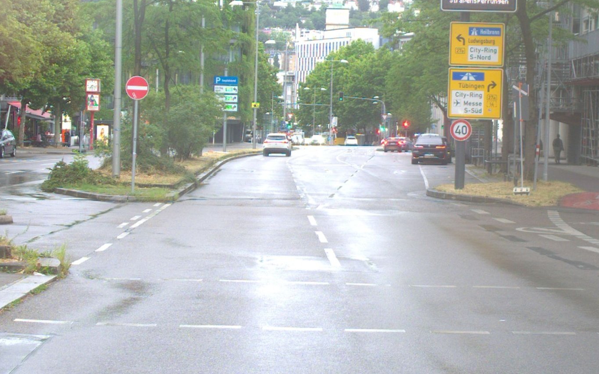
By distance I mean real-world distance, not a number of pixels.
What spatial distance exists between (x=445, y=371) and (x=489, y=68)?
31675mm

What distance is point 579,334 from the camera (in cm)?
1271

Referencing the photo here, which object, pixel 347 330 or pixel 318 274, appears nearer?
pixel 347 330

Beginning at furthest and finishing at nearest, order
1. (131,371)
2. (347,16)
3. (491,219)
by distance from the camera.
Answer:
(347,16)
(491,219)
(131,371)

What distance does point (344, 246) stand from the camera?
74.4ft

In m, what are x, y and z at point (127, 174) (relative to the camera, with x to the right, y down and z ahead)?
(-4.87, -0.35, 42.38)

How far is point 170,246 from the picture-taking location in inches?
870

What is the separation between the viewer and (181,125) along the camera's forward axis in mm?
55015

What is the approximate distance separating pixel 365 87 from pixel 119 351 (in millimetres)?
31330

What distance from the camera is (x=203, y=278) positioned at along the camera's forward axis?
16.9 m

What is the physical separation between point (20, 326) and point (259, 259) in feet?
25.6

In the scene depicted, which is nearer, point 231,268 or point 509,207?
point 231,268

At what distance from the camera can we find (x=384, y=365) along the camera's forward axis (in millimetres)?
10898

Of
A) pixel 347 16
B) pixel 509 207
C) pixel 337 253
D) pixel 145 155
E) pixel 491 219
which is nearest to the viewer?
pixel 337 253

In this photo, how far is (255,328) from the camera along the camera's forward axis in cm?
1290

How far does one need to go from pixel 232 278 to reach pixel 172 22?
43036mm

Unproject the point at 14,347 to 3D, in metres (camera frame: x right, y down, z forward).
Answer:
(-2.16, 1.21, 11.38)

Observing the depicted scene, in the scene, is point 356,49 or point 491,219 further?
point 356,49

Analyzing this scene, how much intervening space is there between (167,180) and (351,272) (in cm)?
2577

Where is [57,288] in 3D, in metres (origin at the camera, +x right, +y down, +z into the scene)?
(-2.46, 1.03, 15.23)

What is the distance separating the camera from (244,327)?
1284 cm

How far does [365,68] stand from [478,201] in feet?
19.7

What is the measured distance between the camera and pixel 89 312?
1356 cm
